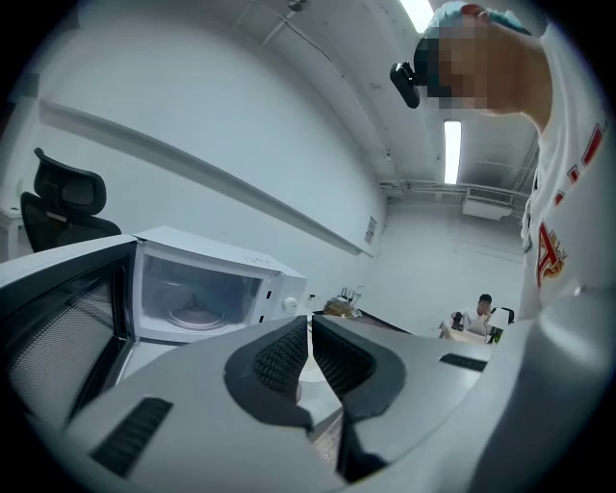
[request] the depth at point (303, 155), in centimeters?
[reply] 150cm.
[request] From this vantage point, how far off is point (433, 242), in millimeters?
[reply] 2595mm.
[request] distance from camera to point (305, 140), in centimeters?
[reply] 147cm.
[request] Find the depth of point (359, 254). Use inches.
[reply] 121in.
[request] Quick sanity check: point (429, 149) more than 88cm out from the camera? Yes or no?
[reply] Yes.
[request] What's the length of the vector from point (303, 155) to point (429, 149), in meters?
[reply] 2.18m.
